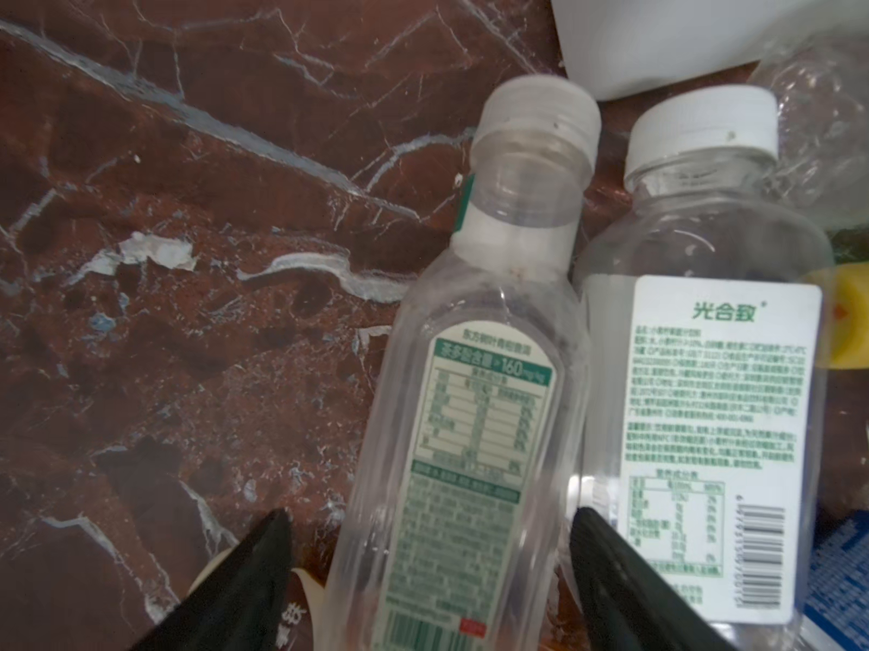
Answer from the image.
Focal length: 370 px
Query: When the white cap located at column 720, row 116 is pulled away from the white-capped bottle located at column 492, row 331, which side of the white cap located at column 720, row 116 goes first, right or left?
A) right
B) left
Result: A
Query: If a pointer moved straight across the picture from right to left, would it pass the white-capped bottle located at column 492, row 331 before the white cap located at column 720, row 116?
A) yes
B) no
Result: B
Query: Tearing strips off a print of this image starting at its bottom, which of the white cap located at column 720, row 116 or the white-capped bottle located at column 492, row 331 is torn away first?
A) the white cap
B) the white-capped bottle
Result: B
